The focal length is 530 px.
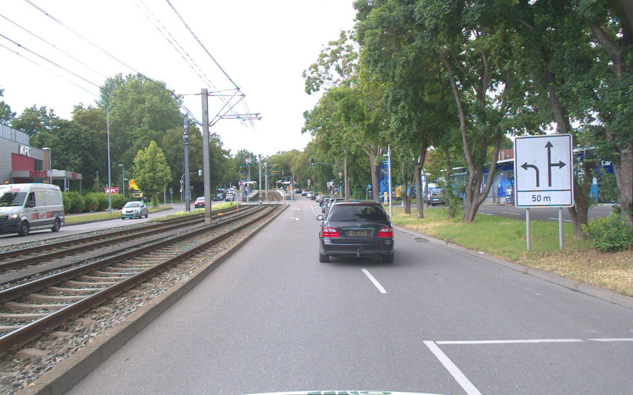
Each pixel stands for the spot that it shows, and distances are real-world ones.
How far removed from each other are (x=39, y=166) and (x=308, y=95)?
38722mm

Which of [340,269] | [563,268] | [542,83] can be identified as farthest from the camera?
[542,83]

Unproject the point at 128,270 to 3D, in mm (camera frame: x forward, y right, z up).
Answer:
(11410, -4137, -1559)

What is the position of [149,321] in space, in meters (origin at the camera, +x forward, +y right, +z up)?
(6.34, -2.05, -1.45)

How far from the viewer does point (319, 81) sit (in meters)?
45.1

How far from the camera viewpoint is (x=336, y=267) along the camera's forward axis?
11978 mm

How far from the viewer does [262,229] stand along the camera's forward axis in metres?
25.2

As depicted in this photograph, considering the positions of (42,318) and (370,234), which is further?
(370,234)

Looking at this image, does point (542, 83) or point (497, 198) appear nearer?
point (542, 83)

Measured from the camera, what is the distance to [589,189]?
1272 cm

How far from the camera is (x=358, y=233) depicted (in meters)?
11.7

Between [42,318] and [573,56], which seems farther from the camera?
[573,56]

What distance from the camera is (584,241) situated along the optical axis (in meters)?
12.0

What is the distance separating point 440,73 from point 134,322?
17876 mm

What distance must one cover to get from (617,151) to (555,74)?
343 cm

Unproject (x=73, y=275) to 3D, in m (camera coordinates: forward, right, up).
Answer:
(9.99, -4.66, -1.46)

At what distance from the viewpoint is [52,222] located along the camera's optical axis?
93.3 feet

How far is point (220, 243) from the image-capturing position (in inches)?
682

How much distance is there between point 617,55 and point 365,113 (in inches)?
676

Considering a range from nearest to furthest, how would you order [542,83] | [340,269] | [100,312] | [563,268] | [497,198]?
[100,312] < [563,268] < [340,269] < [542,83] < [497,198]

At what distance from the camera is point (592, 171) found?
13.0m

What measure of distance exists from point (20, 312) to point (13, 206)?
21.8 m

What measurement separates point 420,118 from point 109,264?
15.0m
